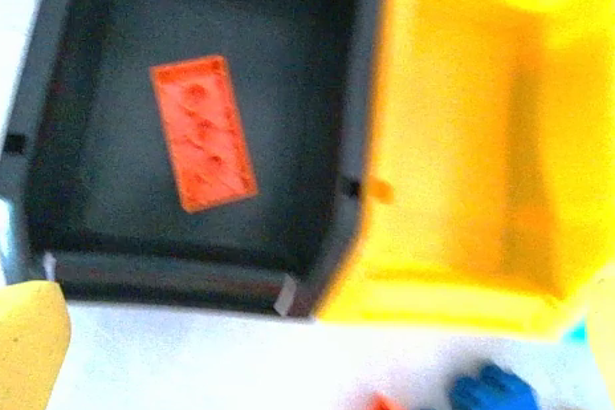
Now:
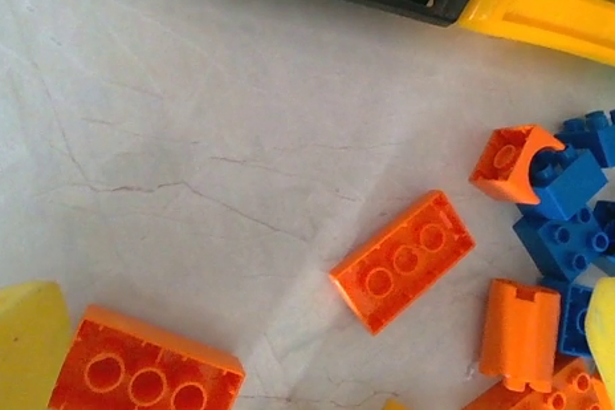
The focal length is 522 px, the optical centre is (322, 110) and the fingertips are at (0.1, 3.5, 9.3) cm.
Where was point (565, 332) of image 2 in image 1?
out of view
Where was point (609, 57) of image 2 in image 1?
[488, 332]
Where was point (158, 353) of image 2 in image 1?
out of view
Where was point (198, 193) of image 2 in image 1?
out of view
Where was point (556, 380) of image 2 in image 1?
out of view
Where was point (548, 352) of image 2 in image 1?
out of view
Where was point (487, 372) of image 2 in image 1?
out of view
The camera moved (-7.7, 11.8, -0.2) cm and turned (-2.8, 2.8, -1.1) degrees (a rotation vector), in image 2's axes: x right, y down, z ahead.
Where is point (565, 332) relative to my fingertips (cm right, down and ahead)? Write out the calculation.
Same point in image 1: out of view, so can't triangulate
Estimated depth ≈ 24.3 cm
Right of the camera = (x - centre x) * depth / focal length = (565 - 322) * 24.3 / 522 = 11.3 cm
Down from the camera = (y - centre y) * depth / focal length = (332 - 110) * 24.3 / 522 = 10.3 cm
From the fingertips = (right, down, depth) - fingertips = (11.3, 10.3, 24.3) - (0.1, 3.5, 9.3) = (11.2, 6.8, 15.0) cm
Between the fingers? no
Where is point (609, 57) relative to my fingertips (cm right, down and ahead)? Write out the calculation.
Same point in image 1: (488, 332)
Lens distortion: small
Without the rotation = (488, 332) rotated by (2.8, -2.8, 1.1) degrees = (454, 302)
Shift in y = 302 - 57 = 245 px
Pixels from centre = 302 - 110 = 192 px
Depth = (focal length * move down - pixels from centre * move ahead) / shift = (522 * 11.8 - 192 * (-0.2)) / 245 = (6159.6 - (-38.4)) / 245 = 6198 / 245 = 25.3 cm
Right of the camera = (x - centre x) * depth / focal length = (609 - 322) * 25.3 / 522 = 13.9 cm
Down from the camera = (y - centre y) * depth / focal length = (57 - 110) * 25.3 / 522 = -2.6 cm
From the fingertips = (right, down, depth) - fingertips = (13.9, -2.6, 25.3) - (0.1, 3.5, 9.3) = (13.8, -6.1, 16.0) cm
Between the fingers? no
